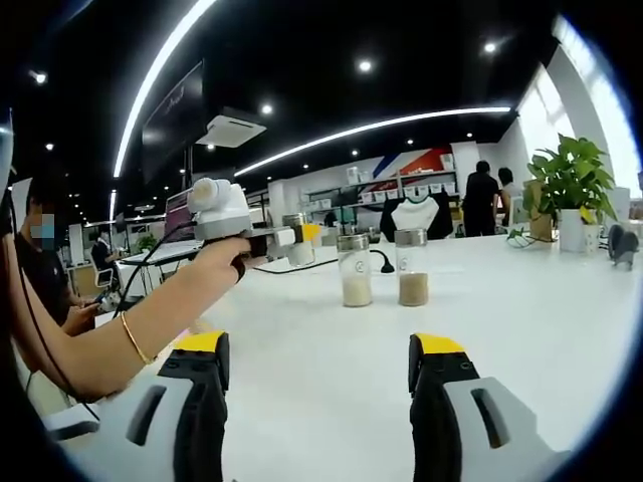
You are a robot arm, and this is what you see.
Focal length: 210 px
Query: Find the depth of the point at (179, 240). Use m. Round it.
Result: 0.7 metres
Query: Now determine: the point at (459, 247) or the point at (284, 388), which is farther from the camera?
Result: the point at (459, 247)
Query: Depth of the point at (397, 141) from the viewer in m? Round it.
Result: 4.6 metres
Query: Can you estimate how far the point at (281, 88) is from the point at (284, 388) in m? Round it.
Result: 3.3 metres
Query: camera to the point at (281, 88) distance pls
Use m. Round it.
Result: 2.5 metres
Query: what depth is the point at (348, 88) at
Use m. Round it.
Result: 2.6 metres
